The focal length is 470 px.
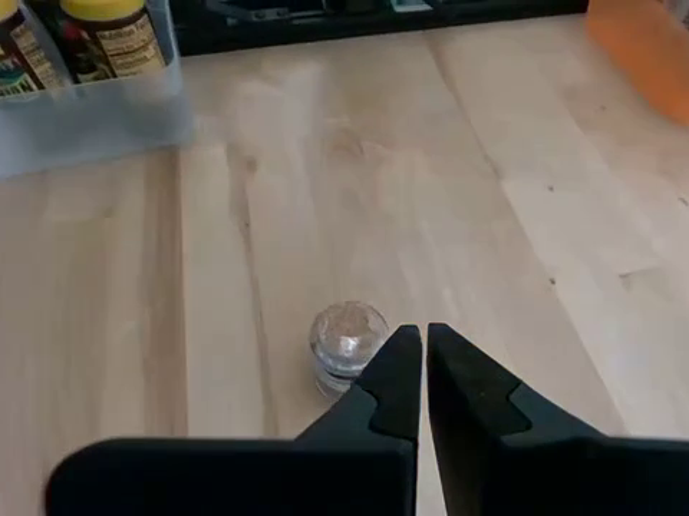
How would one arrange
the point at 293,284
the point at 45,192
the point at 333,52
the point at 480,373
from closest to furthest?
the point at 480,373 → the point at 293,284 → the point at 45,192 → the point at 333,52

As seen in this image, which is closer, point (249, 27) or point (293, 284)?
point (293, 284)

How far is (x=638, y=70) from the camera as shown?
40.5 cm

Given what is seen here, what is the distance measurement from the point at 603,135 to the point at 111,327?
0.40 m

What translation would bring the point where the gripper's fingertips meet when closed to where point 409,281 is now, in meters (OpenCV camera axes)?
(0.025, -0.003, 0.194)

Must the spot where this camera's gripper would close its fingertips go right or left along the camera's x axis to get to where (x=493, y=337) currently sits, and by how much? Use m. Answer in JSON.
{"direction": "right", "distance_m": 0.073}

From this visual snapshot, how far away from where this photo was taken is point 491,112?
392 millimetres

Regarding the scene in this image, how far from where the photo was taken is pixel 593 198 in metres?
0.34

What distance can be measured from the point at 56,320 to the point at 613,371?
337 mm

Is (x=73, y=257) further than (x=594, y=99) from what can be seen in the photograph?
No

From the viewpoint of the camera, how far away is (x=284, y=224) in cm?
33.0

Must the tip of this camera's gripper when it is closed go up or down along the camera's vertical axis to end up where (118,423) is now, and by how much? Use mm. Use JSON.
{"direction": "down", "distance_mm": 71}

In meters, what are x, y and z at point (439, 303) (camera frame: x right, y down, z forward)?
(0.061, 0.029, 0.293)

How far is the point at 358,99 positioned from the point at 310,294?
19.5cm

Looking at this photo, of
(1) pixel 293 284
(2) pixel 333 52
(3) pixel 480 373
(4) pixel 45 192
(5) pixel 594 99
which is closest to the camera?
(3) pixel 480 373

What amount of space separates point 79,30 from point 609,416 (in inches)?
15.64

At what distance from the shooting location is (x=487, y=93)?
407 millimetres

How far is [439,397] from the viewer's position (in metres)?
0.08

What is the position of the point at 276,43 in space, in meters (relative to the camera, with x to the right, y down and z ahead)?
(-0.064, -0.204, 0.447)

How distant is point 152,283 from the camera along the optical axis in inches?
12.04

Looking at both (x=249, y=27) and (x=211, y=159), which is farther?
(x=249, y=27)

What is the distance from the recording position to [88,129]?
34.3 centimetres

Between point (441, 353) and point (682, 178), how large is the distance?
37.1 cm

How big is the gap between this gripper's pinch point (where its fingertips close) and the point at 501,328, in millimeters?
192

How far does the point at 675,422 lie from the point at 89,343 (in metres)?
0.34

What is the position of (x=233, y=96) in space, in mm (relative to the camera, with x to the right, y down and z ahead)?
(-95, -139, 408)

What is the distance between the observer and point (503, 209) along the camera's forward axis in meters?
0.33
